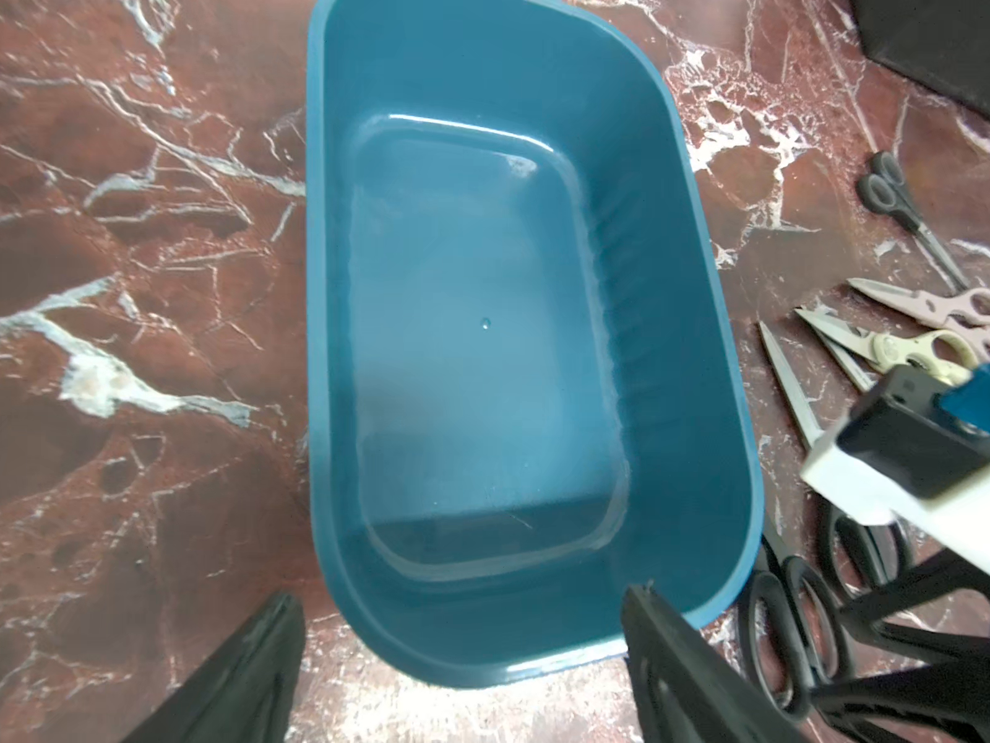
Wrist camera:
Tell me the sideways distance I'd have to cover to line up with the black-handled scissors at (x=782, y=576). Reply in plain English. For the fingers to line up with the black-handled scissors at (x=782, y=576), the hand should shift 17.6 cm right.
if the hand moves 20 cm straight ahead, does it still fall short of the black-handled scissors at (x=782, y=576) no
